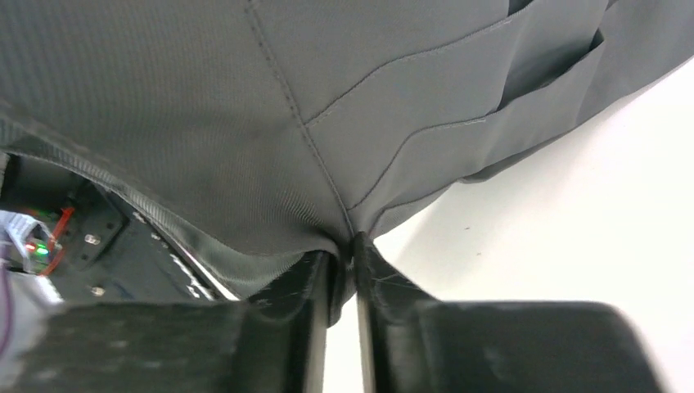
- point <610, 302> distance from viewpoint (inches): 9.2
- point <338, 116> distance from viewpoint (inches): 4.7
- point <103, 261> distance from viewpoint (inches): 14.0
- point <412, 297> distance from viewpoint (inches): 3.1
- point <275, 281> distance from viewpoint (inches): 3.6
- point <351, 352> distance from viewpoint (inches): 10.6
